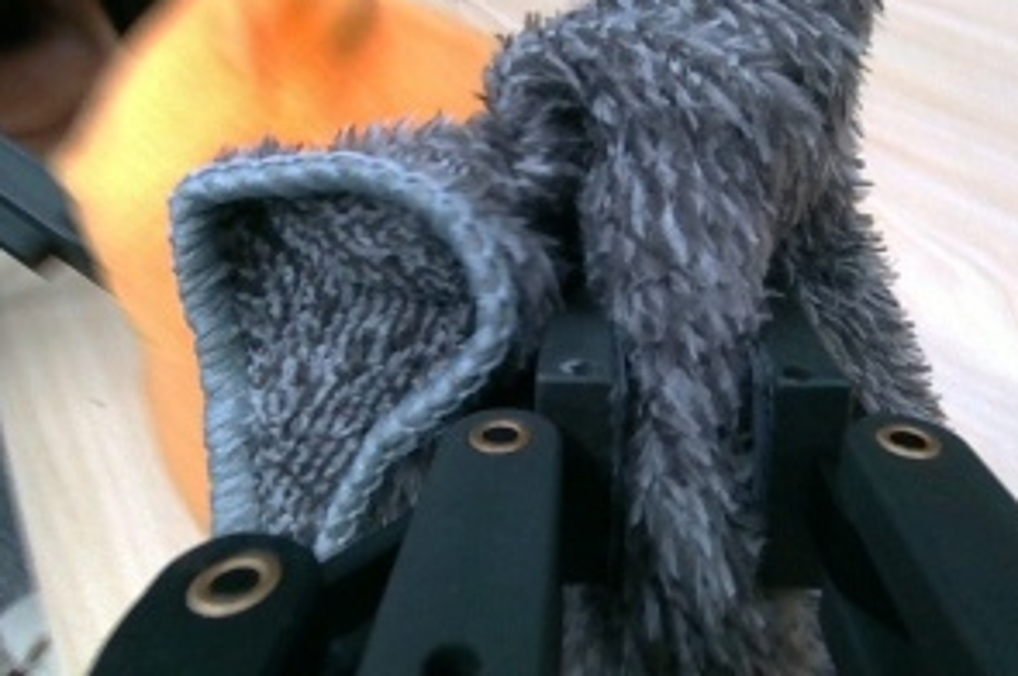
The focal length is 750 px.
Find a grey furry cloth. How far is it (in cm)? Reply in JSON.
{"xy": [650, 167], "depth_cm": 8.0}
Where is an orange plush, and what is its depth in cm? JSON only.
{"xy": [277, 53], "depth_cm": 12.6}
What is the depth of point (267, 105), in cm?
12.9
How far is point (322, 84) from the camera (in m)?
0.128
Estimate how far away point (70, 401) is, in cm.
25.9
